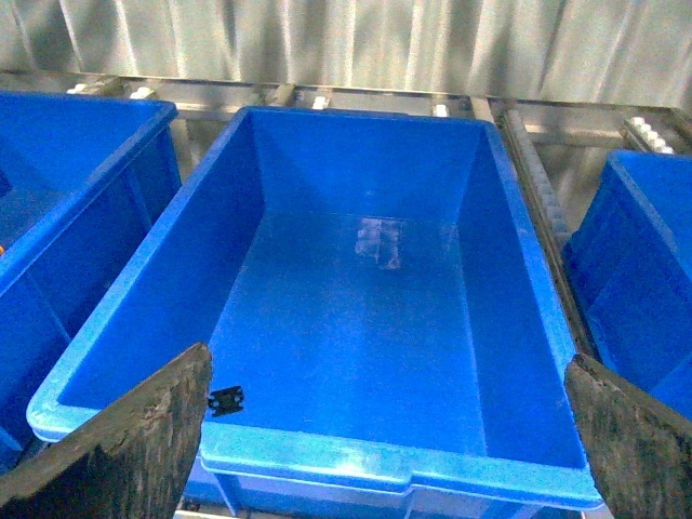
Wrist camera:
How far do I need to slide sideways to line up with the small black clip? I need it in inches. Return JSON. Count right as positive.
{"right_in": -5.3}
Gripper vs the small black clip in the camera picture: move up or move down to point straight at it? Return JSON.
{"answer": "down"}
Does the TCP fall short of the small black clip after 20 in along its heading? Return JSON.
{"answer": false}
